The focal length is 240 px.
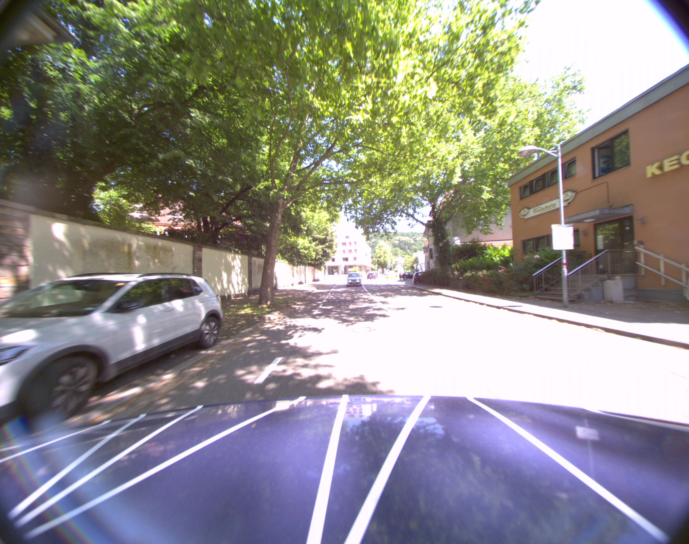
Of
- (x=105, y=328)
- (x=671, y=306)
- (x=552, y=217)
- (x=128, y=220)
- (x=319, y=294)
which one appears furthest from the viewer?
(x=128, y=220)

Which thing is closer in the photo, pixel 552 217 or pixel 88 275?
pixel 88 275

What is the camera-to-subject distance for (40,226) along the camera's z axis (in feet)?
17.8

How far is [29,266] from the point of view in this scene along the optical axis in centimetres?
524

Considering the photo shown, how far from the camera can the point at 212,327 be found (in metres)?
5.33

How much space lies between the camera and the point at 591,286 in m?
9.41

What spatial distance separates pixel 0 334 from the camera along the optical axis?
2740mm

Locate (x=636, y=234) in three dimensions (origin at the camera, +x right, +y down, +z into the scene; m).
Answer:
(10.97, -1.51, 9.13)

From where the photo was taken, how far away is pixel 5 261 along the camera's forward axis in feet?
15.9

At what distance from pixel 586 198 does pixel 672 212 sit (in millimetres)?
3173

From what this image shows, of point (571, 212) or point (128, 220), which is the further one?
point (128, 220)

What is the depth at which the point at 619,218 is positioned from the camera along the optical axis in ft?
30.3

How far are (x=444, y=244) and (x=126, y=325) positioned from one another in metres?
21.0

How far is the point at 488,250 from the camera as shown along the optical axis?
72.3ft

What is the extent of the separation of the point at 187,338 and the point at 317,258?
102 feet

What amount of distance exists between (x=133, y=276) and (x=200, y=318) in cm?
492

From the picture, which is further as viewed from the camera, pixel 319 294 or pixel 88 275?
pixel 319 294

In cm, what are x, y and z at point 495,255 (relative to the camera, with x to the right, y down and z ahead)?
(1219, -154, 1968)

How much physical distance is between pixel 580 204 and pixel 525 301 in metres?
5.31

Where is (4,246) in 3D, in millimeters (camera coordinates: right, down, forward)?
(-6814, -554, 4822)

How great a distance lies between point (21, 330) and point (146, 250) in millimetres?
6450

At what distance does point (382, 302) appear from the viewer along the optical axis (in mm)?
13367

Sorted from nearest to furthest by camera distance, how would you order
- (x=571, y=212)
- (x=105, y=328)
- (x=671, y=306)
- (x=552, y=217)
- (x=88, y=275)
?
(x=105, y=328)
(x=88, y=275)
(x=671, y=306)
(x=571, y=212)
(x=552, y=217)
